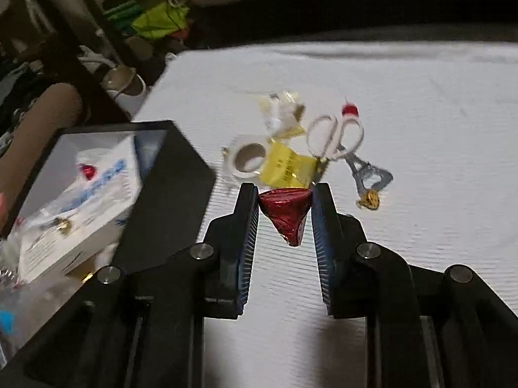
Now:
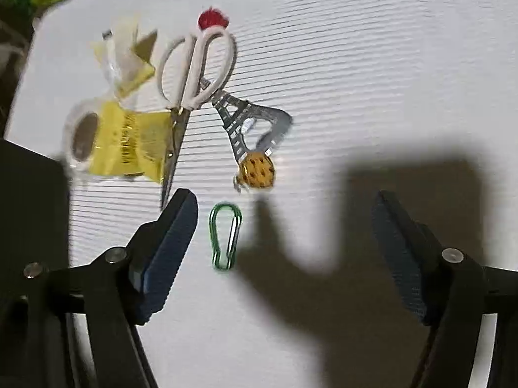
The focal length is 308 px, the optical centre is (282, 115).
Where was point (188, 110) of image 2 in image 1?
[329, 160]
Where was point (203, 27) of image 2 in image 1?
[344, 113]
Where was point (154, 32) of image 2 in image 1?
[303, 105]
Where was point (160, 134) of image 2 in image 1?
[307, 170]
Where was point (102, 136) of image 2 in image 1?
[270, 160]
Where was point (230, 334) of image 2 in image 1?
hidden
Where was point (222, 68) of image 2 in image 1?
[354, 142]
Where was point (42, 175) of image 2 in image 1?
[200, 173]
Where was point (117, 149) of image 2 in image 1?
[281, 170]
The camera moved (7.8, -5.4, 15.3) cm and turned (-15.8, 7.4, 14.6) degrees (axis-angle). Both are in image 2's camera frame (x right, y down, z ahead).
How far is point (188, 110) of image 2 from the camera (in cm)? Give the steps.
In image 1: (329, 160)
Lens distortion: small
Without the rotation = (329, 160) rotated by (15.8, -7.4, -14.6) degrees = (288, 67)
Shift in x = 288 - 188 = 100 px
Pixels from centre = 288 - 282 = 6 px
Depth = (focal length * move right - pixels from centre * move ahead) / shift = (308 * 7.8 - 6 * 15.3) / 100 = (2402.4 - 91.8) / 100 = 2310.6 / 100 = 23.1 cm
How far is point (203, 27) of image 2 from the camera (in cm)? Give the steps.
In image 1: (344, 113)
Lens distortion: small
Without the rotation = (344, 113) rotated by (15.8, -7.4, -14.6) degrees = (292, 16)
Shift in x = 292 - 203 = 89 px
Pixels from centre = 292 - 282 = 10 px
Depth = (focal length * move right - pixels from centre * move ahead) / shift = (308 * 7.8 - 10 * 15.3) / 89 = (2402.4 - 153) / 89 = 2249.4 / 89 = 25.3 cm
